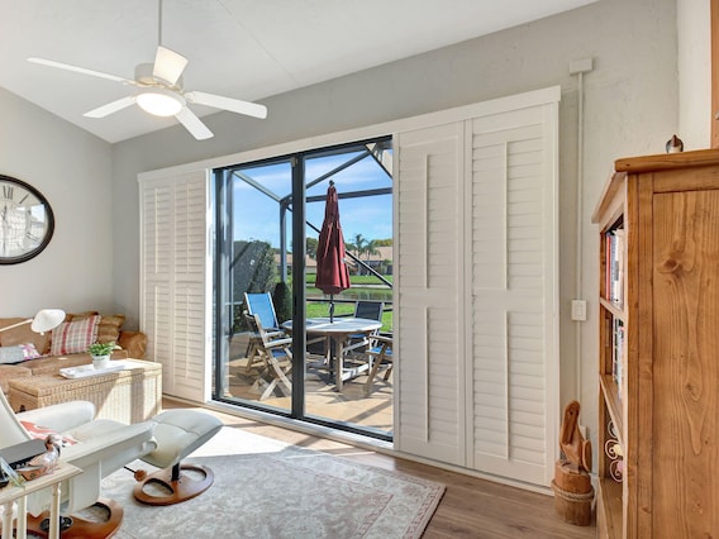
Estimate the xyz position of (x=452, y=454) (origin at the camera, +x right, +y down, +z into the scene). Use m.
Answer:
(0.59, 1.18, 2.61)

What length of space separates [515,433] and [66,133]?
5123mm

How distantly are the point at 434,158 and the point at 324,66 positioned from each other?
3.71 ft

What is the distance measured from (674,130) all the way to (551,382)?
1.49 m

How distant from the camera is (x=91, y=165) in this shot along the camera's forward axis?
15.0 feet

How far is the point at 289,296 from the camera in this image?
3.49m

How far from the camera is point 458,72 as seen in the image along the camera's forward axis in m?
2.69

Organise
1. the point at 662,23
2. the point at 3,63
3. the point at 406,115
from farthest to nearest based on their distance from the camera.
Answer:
the point at 3,63 → the point at 406,115 → the point at 662,23

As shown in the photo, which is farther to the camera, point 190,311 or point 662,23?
point 190,311

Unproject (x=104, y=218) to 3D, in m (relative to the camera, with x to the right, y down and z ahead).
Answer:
(-2.94, -0.59, 4.69)

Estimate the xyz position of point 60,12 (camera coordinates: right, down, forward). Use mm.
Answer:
(-1998, -1719, 2710)

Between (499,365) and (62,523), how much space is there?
2423 mm

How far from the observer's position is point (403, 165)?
110 inches

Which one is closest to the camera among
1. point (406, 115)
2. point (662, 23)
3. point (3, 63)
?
point (662, 23)

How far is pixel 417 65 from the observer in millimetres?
2831

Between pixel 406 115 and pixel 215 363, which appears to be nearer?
pixel 406 115

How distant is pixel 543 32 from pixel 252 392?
356 centimetres

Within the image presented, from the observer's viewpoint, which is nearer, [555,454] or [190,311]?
[555,454]

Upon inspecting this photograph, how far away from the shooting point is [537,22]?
246 cm

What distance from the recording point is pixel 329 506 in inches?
86.4

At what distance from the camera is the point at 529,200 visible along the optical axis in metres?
2.39

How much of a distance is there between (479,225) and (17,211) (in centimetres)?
438

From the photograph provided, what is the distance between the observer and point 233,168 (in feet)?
12.6
